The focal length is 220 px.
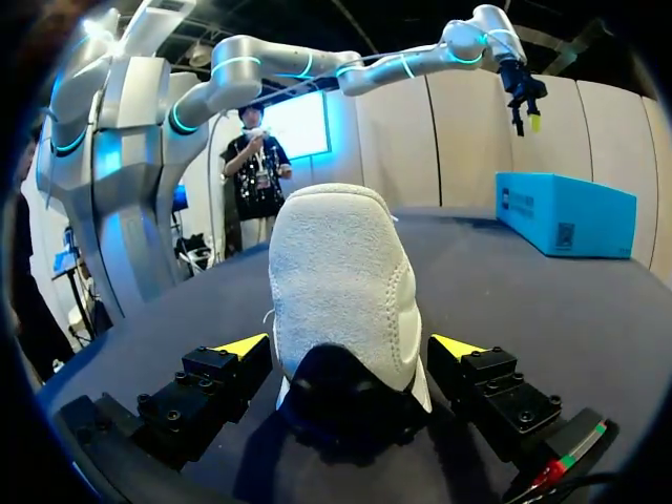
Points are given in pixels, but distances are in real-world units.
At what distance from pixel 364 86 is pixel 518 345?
2.373 feet

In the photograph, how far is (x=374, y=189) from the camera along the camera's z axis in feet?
6.234

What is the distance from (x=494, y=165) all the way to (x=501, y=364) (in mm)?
1854

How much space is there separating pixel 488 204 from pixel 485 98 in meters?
0.907

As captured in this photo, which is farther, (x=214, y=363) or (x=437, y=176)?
(x=437, y=176)

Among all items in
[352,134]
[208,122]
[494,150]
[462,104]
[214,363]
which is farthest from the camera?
[352,134]

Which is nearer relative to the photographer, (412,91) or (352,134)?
(412,91)

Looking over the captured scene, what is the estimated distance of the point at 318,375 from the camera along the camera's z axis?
63 mm

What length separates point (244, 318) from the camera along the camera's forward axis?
0.719ft

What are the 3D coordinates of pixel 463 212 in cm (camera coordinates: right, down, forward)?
(38.6, -15.6, 67.5)

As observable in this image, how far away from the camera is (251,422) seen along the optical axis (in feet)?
0.331

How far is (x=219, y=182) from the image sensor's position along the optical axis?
263.4 centimetres

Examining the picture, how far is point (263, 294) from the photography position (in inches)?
10.67

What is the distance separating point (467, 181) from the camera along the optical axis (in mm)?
1422

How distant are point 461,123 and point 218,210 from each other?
302.1cm

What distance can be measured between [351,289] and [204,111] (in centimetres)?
61.4

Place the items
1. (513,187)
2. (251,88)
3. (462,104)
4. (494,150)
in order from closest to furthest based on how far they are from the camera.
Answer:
(251,88)
(513,187)
(462,104)
(494,150)

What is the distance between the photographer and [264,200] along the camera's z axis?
1354 millimetres

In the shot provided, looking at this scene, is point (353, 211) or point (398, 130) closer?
point (353, 211)

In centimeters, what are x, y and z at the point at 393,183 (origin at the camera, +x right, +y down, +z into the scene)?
(35.3, -62.3, 173.6)

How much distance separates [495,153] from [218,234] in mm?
3284

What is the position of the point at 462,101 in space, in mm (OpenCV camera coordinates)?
(850, -1193, 1204)

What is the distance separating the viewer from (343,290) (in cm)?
6.9
